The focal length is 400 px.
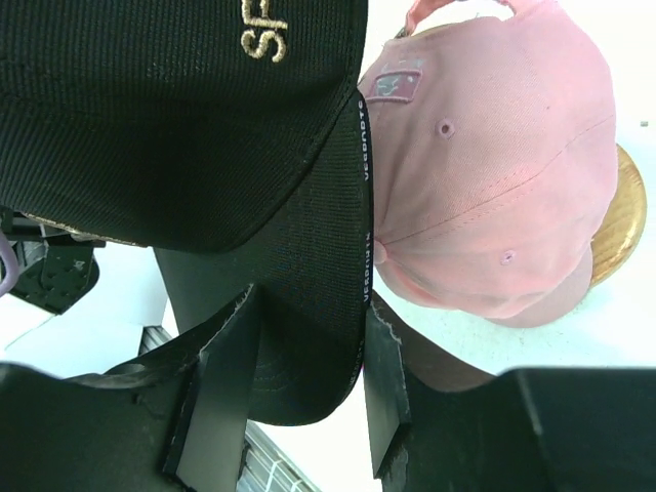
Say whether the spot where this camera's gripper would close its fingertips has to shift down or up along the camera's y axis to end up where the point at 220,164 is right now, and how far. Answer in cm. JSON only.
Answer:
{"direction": "up", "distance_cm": 4.3}

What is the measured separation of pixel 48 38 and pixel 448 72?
0.152 meters

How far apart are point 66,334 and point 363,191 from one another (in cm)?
87.1

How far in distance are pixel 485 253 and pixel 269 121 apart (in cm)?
12.6

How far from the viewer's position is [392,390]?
0.250 feet

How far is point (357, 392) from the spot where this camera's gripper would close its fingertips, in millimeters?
373

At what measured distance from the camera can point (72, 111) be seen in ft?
0.333

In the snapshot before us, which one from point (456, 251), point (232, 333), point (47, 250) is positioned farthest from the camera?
point (47, 250)

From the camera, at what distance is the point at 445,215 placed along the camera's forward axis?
0.186m

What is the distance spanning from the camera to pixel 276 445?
22.55 inches

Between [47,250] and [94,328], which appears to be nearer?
[47,250]

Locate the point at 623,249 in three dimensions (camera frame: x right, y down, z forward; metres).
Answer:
(0.226, -0.002, 0.304)

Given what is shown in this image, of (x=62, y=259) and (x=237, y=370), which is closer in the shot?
(x=237, y=370)

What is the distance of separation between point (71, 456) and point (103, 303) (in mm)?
889

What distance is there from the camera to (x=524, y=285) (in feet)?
0.678

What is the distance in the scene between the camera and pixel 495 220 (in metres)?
0.180

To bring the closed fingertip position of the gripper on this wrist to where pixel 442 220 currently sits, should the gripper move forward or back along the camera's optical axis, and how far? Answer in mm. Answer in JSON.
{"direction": "forward", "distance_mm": 38}

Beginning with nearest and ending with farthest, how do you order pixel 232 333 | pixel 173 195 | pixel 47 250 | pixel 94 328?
1. pixel 232 333
2. pixel 173 195
3. pixel 47 250
4. pixel 94 328

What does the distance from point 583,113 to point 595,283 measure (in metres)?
0.190

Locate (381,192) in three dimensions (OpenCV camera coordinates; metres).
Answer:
(0.027, -0.030, 0.201)

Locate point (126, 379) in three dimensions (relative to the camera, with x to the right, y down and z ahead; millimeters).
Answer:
(-33, 21, 65)

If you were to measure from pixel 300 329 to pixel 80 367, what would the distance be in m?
0.869

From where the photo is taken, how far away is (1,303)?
0.351 m

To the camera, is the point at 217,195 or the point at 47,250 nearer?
the point at 217,195

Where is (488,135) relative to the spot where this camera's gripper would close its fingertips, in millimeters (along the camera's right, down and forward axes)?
(76, -67, 23)

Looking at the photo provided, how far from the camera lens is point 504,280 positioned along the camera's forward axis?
0.658 feet

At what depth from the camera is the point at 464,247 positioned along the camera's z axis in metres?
0.190
